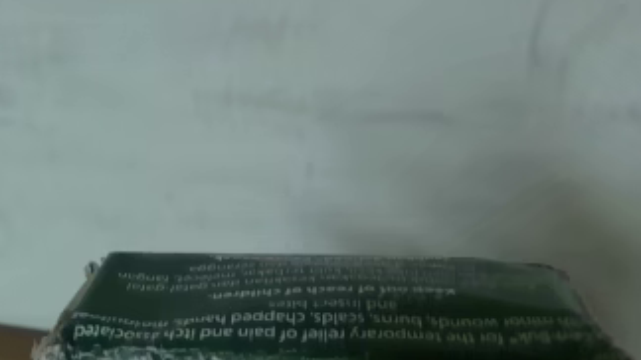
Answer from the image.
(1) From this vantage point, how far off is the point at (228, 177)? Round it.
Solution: 8 in
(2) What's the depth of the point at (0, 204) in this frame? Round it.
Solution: 10 in
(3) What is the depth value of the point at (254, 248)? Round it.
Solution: 9 in
